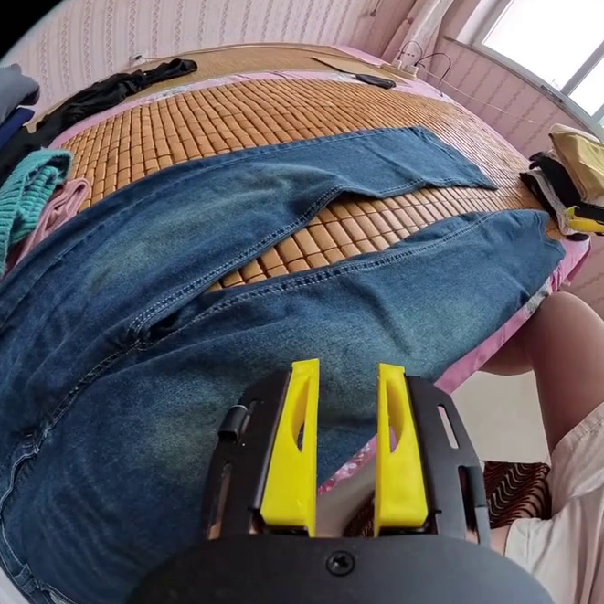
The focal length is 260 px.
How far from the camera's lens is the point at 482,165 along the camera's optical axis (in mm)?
586

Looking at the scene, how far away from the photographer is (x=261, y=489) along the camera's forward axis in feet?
0.195

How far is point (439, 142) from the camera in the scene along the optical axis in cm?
58.3

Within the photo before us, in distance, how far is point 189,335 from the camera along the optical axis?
0.217 metres

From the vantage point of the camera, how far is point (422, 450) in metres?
0.065

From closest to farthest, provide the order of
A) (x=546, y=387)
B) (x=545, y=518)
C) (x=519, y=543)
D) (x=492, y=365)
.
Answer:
(x=519, y=543) → (x=545, y=518) → (x=546, y=387) → (x=492, y=365)

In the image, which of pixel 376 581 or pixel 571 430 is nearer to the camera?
pixel 376 581

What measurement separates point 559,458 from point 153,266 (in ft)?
1.906

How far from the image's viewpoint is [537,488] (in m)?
0.193

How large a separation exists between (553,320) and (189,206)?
0.634 m

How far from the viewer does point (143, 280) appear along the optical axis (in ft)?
0.825

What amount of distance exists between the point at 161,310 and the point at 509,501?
0.526m

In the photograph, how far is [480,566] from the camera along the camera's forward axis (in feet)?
0.083

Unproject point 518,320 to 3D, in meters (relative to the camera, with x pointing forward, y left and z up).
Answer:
(0.343, -0.369, -0.012)

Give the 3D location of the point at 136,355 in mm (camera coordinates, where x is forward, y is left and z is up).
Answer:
(216, 157, -41)

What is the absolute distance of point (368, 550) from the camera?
0.036 metres

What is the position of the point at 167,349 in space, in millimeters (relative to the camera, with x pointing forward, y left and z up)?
(213, 120, -36)

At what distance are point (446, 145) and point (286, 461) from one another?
0.800 m

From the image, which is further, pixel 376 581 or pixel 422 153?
pixel 422 153

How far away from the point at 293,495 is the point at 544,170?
100.3 centimetres

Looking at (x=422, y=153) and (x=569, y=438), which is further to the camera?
(x=422, y=153)

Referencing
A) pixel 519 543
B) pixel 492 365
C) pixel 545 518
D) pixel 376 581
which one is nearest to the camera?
pixel 376 581
